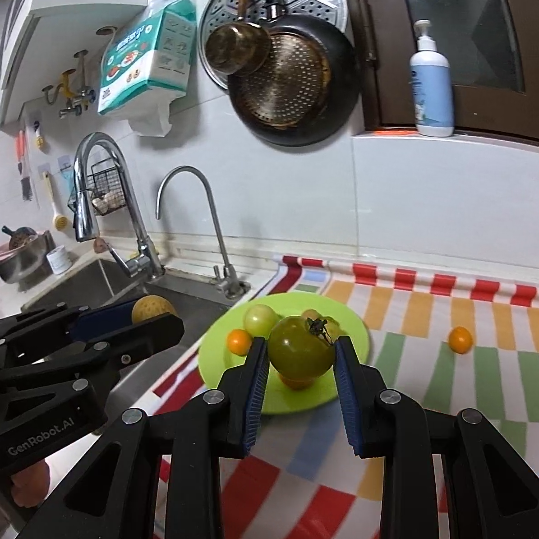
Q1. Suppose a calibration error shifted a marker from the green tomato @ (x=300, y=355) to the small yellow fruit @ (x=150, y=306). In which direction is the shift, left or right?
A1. left

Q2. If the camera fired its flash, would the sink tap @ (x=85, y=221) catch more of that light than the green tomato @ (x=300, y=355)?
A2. no

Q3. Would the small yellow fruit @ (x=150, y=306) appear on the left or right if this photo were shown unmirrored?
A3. left

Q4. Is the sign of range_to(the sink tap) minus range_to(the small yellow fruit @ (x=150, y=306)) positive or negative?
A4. positive

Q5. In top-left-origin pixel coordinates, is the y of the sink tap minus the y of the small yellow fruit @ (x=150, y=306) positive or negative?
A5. negative

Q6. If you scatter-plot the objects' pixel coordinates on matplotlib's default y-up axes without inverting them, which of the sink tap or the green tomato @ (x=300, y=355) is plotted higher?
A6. the green tomato

